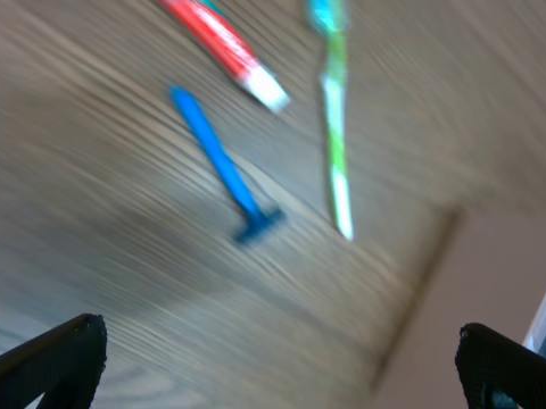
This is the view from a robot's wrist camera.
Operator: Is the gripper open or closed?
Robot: The gripper is open.
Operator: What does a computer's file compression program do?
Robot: It makes files take up less storage space by encoding their data more efficiently.
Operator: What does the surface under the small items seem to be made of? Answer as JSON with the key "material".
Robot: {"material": "wood or a wood-look material"}
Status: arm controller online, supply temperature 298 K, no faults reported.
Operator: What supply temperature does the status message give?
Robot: 298 K
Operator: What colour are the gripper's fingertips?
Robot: The gripper's fingertips are black.
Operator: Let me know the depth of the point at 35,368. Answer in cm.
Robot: 7.0cm
